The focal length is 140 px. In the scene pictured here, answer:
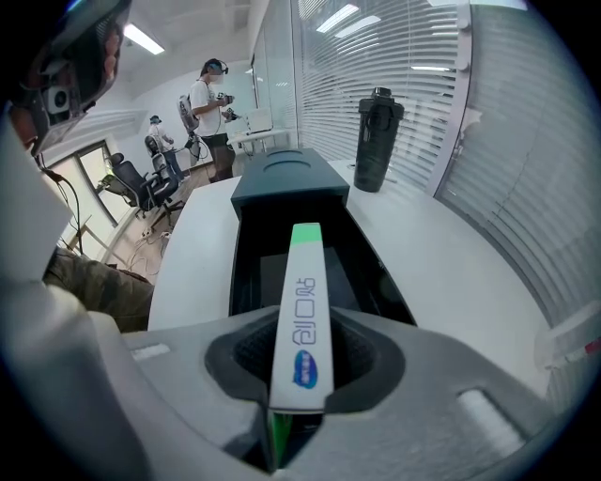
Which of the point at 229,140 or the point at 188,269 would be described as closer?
the point at 188,269

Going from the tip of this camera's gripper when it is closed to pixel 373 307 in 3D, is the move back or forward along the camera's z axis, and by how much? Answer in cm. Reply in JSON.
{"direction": "forward", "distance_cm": 2.5}

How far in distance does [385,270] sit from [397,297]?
0.082 feet

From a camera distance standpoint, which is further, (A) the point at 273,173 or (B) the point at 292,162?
(B) the point at 292,162

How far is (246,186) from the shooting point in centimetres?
18.1

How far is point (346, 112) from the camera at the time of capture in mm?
473

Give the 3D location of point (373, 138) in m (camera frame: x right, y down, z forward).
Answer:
(0.132, -0.184, 0.219)

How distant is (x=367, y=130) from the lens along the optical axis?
214 mm

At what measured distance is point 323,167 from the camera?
0.728 ft

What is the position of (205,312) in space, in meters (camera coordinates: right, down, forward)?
(-0.111, 0.086, 0.132)

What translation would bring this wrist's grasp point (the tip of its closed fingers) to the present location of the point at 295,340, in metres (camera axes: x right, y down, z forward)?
(0.004, -0.005, -0.049)

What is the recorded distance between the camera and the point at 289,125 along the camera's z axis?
3.526ft

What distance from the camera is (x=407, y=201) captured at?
0.273 metres

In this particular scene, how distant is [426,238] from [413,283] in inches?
4.09

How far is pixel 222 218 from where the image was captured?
0.252 meters

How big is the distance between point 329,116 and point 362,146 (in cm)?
54.3

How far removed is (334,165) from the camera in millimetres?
421

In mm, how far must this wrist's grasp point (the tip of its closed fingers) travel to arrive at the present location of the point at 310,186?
135

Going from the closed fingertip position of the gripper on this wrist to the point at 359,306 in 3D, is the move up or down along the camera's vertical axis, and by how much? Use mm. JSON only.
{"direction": "down", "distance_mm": 21}

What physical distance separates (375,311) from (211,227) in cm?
27.9

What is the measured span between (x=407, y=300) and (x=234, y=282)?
0.182 meters

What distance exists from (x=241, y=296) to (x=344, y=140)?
70.7cm

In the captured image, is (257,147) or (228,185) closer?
(228,185)

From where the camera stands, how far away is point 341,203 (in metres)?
0.177

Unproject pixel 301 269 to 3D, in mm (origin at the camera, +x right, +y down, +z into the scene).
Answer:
(-1, 21, 92)

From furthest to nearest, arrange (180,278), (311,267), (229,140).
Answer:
(229,140) → (180,278) → (311,267)

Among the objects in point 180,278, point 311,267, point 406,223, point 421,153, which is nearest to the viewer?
point 311,267
